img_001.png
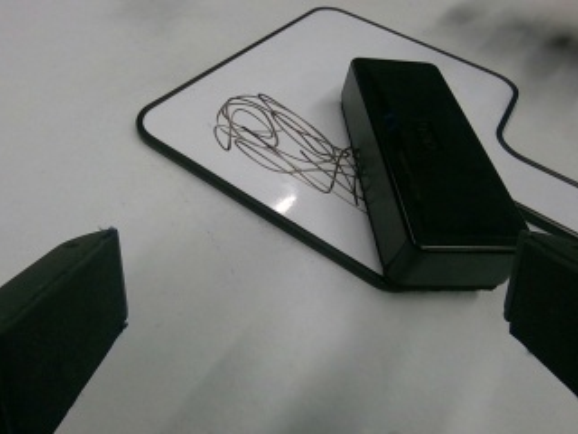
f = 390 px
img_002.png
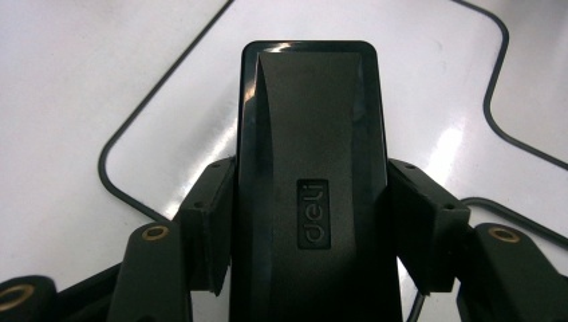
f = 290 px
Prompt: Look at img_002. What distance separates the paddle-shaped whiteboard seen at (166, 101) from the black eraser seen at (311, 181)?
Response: 11 cm

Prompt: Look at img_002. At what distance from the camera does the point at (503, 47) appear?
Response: 18 cm

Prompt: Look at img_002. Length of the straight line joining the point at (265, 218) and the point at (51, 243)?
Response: 11 cm

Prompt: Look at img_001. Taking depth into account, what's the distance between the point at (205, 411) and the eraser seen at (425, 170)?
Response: 12 cm

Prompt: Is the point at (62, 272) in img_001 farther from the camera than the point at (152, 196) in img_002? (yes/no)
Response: No

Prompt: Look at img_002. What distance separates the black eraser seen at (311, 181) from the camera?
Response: 8 cm

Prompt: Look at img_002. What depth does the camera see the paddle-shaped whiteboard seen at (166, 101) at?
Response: 15 cm

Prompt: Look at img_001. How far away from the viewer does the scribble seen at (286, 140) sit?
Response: 20 cm

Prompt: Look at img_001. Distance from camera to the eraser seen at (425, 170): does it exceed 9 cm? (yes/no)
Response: Yes

